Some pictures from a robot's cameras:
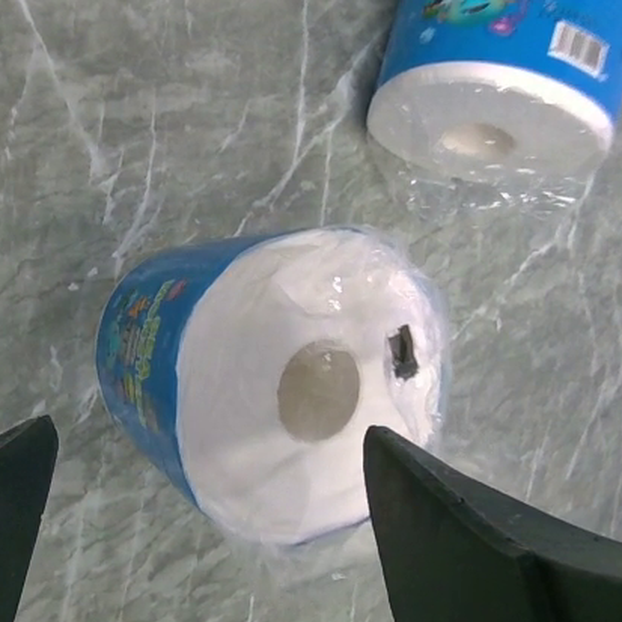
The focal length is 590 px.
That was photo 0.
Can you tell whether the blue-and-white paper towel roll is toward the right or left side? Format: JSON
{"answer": "right"}
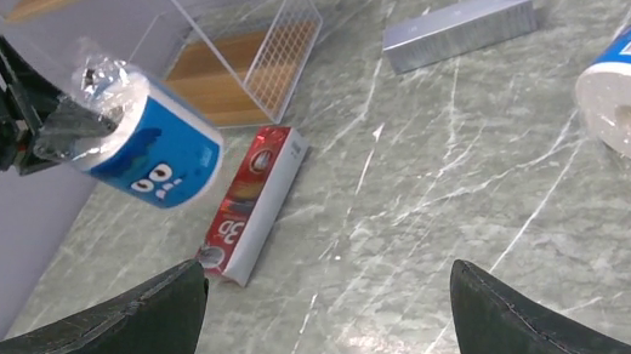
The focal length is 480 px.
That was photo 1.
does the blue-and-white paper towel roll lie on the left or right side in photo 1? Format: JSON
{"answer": "left"}
